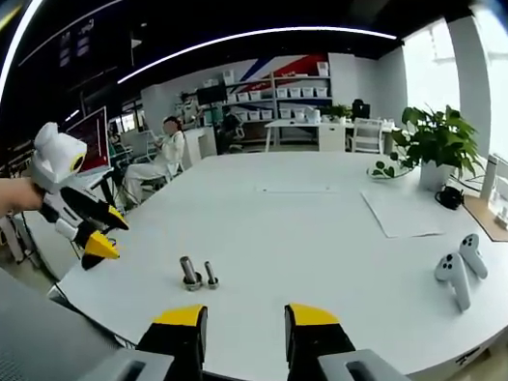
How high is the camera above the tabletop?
28.5 centimetres
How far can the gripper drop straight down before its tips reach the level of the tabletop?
17.3 centimetres
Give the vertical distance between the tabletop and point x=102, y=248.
16.3 centimetres
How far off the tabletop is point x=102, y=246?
16.6 centimetres
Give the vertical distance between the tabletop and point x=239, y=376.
0.0 centimetres
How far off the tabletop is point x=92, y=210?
20.0 centimetres
